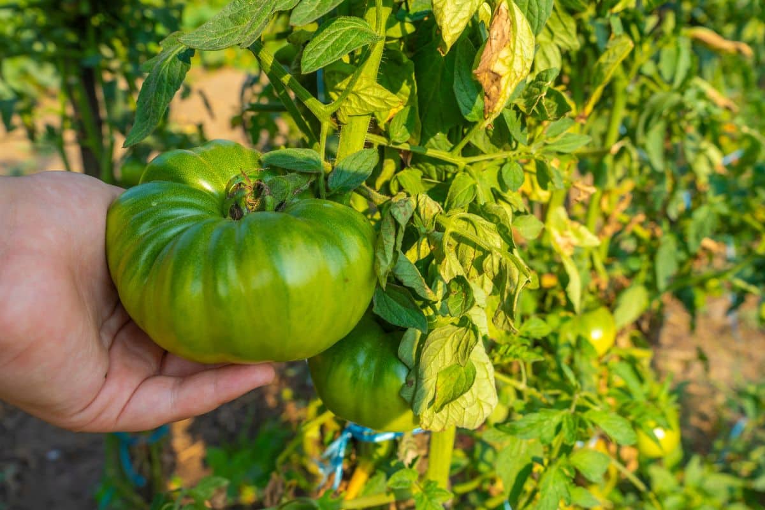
check: width of the large green tomato at <234, 262> < 8.7 inches?
yes

What is the depth value of the large green tomato at <234, 262>?
15.3 inches

What distance separates the green leaf at <159, 87> from the tomato calyx at <261, 192>?
2.6 inches

